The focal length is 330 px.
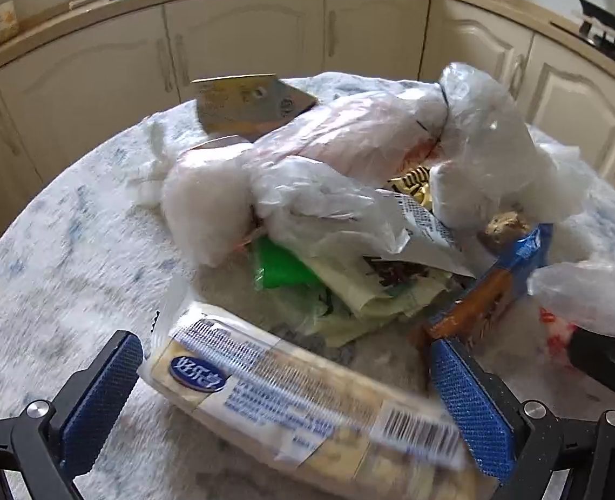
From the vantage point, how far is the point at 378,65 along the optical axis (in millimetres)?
981

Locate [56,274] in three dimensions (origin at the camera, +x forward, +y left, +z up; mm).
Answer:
(180, 160, -16)

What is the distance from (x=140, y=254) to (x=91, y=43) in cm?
67.2

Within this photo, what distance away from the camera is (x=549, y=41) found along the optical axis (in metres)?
0.611

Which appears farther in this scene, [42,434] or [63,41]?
[63,41]

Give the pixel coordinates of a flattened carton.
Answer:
(247, 103)

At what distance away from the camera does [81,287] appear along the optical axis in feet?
0.573

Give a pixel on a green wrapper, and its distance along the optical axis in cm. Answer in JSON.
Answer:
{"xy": [279, 268], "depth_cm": 15.4}

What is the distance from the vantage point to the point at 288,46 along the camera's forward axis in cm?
79.4

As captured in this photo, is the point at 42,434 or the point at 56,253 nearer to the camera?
the point at 42,434

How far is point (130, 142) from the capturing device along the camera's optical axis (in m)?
0.273

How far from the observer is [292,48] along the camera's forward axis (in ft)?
2.643

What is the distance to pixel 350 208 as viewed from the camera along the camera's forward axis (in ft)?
0.462

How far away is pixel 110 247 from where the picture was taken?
0.644 ft

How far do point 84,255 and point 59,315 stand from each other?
0.152 ft

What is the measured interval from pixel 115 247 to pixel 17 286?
80mm

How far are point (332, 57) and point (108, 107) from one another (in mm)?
622

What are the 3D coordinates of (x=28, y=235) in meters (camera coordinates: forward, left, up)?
(0.199, 0.210, 0.010)

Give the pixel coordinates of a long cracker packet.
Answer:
(312, 409)

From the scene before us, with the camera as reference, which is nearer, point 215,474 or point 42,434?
point 42,434
